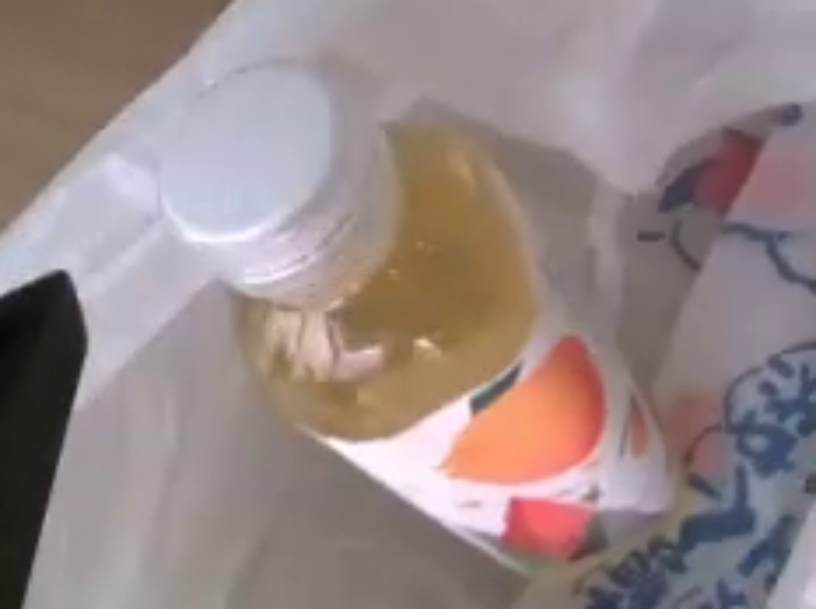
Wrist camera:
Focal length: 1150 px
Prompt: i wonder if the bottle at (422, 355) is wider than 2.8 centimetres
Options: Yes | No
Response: Yes

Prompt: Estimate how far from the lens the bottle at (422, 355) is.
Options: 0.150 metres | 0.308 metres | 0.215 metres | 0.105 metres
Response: 0.215 metres

